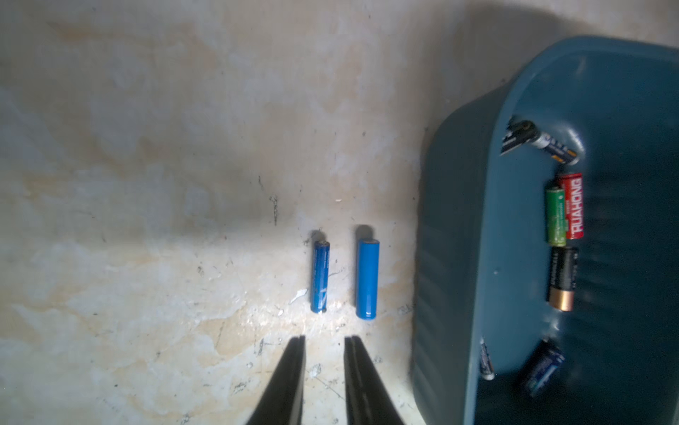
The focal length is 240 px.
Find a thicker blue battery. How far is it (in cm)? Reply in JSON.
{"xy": [366, 277], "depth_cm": 15.0}
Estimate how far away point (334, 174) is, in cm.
14.9
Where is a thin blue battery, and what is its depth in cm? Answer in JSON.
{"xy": [320, 275], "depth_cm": 14.6}
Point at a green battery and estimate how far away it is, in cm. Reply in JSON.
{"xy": [556, 216], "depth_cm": 17.9}
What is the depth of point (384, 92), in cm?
14.9
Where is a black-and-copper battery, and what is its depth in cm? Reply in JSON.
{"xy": [563, 277], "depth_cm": 18.5}
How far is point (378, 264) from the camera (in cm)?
15.2
